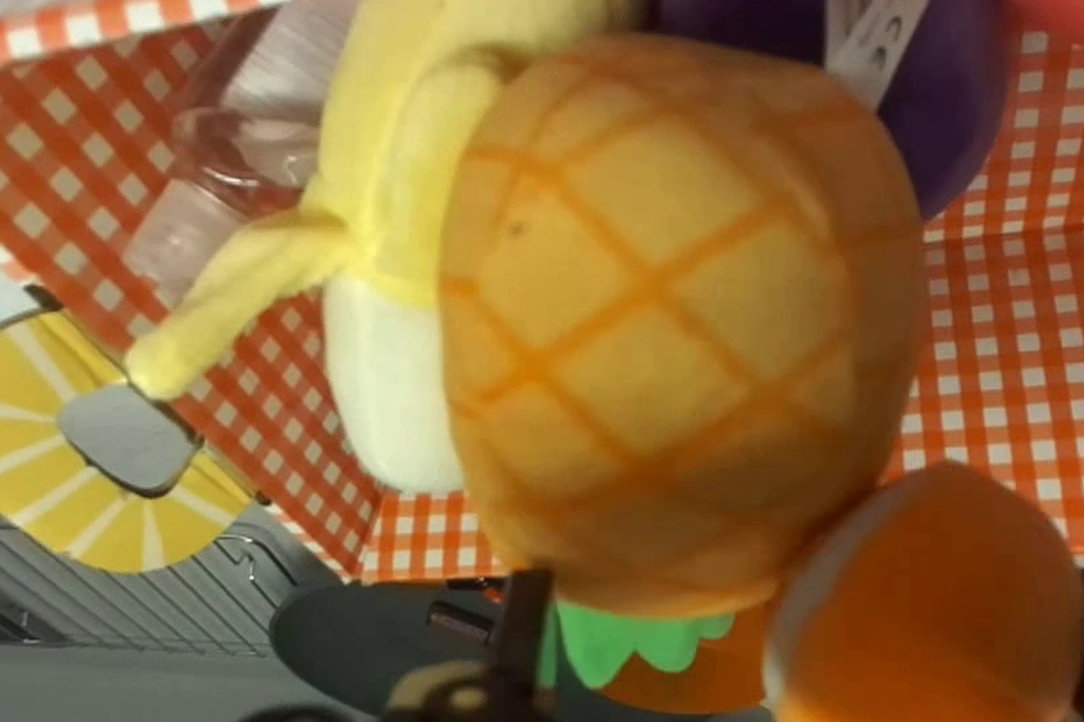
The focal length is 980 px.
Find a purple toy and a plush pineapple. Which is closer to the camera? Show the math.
Purple toy: at (939, 111), depth ≈ 17.6 cm
Plush pineapple: at (684, 271), depth ≈ 13.2 cm
Comparison: 13.2 < 17.6
Answer: plush pineapple
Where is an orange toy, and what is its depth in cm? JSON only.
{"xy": [927, 630], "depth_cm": 13.4}
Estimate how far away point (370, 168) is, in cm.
17.0
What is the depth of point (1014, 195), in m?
0.27
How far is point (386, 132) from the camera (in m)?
0.17
